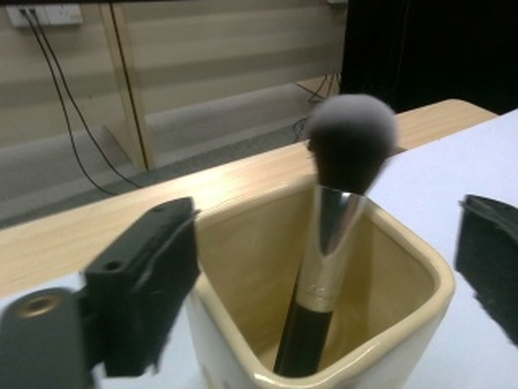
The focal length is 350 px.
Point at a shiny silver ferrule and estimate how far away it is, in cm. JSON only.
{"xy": [339, 206], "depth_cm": 13.8}
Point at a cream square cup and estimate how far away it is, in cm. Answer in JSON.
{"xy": [399, 286], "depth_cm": 14.6}
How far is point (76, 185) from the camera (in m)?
1.293
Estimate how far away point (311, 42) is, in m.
1.627
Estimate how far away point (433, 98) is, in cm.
125.9
